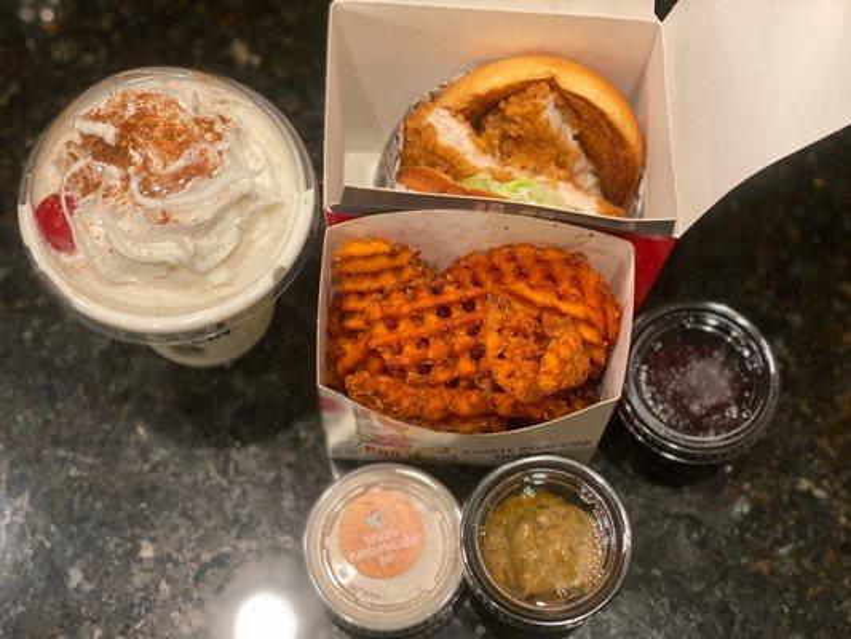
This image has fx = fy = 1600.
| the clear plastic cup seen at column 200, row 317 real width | 10.0 cm |
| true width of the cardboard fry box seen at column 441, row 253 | 13.0 cm |
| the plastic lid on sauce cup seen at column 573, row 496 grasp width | 6.3 cm |
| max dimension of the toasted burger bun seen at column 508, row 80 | 9.1 cm |
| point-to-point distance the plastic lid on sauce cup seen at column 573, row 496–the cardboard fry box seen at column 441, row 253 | 10.4 cm |
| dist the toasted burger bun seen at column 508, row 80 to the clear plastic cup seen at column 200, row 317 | 15.5 cm |
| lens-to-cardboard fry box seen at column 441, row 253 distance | 60.7 cm |
